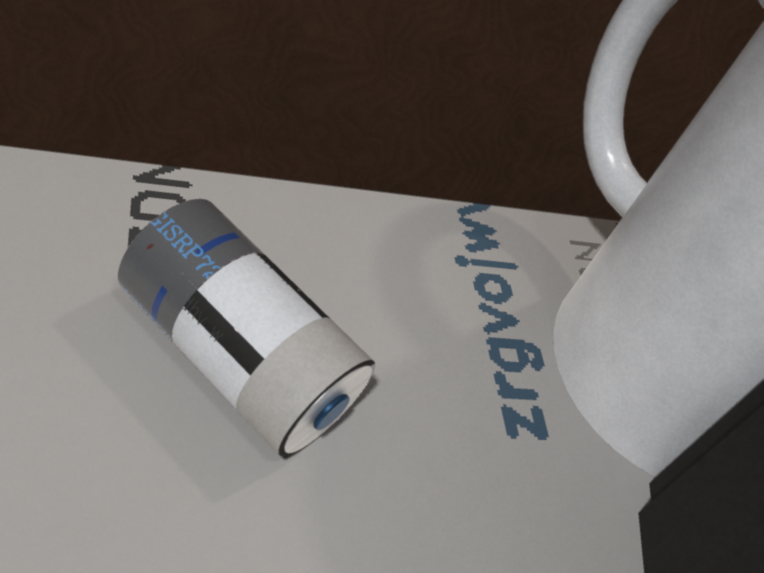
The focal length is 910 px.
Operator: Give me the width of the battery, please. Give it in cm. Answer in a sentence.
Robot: It measures about 2.5 cm.
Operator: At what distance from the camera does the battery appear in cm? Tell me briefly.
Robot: Looks like 17.1 cm.
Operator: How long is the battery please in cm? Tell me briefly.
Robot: Somewhere around 5.4 cm.
